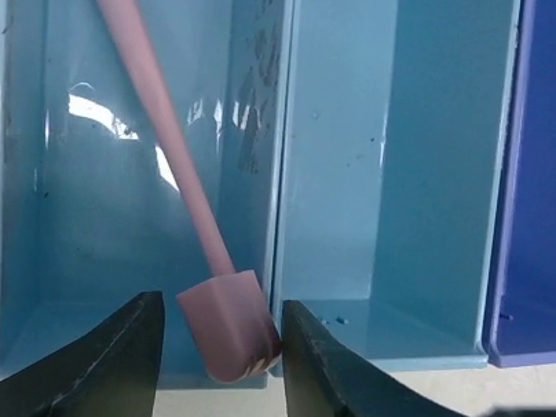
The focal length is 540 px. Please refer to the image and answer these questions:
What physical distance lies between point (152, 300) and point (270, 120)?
0.195 feet

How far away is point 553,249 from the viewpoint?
244 millimetres

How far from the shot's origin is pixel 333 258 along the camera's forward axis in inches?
9.26

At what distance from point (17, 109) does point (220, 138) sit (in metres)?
0.09

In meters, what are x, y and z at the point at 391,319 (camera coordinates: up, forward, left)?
(-0.043, 0.211, -0.044)

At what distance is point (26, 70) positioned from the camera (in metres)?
0.15

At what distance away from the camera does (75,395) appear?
0.248 feet

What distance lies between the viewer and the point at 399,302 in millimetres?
219

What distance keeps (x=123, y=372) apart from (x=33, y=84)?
0.362ft

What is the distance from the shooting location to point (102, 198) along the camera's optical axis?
0.658ft

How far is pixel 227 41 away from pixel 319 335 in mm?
139

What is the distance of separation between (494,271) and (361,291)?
72 millimetres

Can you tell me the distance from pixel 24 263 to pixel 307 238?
0.377ft

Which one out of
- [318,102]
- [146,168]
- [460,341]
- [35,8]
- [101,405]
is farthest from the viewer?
[318,102]

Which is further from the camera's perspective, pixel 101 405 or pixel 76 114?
pixel 76 114

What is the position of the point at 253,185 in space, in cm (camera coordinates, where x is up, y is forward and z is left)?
(0.7, 16.6, 0.8)

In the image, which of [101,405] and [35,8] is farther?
[35,8]

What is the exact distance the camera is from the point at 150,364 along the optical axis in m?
0.12

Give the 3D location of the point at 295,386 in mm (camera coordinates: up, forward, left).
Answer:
(-34, 102, -3)

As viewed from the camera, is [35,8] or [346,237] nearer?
[35,8]

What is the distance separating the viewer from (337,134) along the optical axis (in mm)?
232

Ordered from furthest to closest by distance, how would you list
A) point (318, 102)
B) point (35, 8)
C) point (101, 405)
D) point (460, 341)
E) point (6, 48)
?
1. point (318, 102)
2. point (460, 341)
3. point (35, 8)
4. point (6, 48)
5. point (101, 405)

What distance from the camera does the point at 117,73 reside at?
0.654 feet
